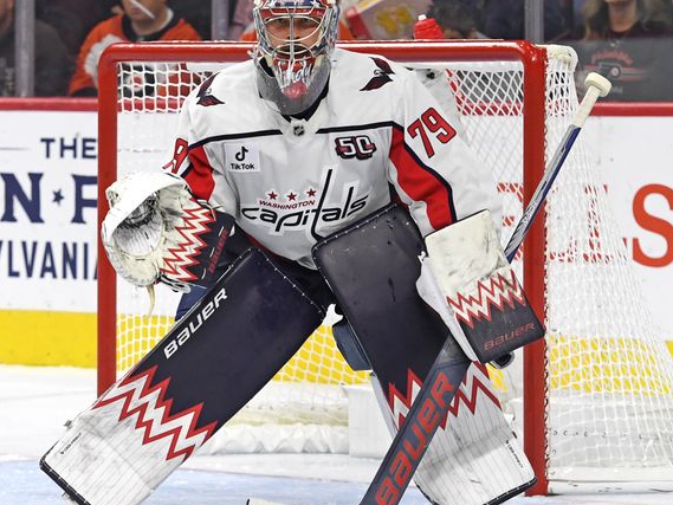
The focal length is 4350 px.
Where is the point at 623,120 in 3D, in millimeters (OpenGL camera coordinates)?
(884, 407, -13385)

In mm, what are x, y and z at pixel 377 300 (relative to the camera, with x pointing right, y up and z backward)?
(86, -101, -9062)

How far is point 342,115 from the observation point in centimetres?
900

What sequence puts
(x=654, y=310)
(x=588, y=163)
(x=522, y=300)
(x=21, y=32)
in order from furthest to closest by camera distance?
(x=21, y=32)
(x=654, y=310)
(x=588, y=163)
(x=522, y=300)

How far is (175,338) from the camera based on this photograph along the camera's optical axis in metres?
9.28

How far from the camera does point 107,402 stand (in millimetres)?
9269

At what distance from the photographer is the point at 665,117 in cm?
1326

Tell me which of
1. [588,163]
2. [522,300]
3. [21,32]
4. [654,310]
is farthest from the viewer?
[21,32]

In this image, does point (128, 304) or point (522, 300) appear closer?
point (522, 300)

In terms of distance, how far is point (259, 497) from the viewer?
10120 millimetres

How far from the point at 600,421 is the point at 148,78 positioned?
2651 millimetres

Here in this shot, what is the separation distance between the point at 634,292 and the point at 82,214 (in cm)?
470

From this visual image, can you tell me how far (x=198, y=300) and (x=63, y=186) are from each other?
19.3 ft

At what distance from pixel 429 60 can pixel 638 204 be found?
289 cm

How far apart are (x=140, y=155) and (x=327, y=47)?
11.0 ft

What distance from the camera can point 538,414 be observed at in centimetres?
1002

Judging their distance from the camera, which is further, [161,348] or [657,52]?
[657,52]

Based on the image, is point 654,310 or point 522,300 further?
point 654,310

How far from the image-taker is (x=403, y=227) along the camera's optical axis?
916 cm

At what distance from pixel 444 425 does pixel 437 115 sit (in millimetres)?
670

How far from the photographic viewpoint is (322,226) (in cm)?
915

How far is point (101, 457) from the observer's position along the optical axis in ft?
30.2

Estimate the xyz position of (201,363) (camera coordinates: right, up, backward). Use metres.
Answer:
(-0.29, -0.24, -9.24)
